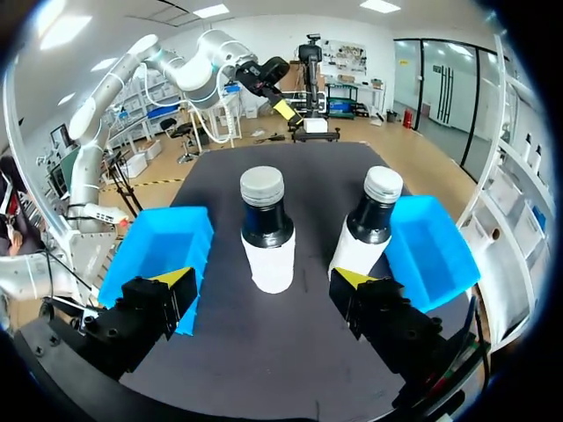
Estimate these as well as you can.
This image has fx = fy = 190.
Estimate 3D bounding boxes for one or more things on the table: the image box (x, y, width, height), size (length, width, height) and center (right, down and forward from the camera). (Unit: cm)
black bottle: [240, 166, 54, 83]; [4.4, 4.1, 19.6]; [-1.3, 4.8, 22.2] cm

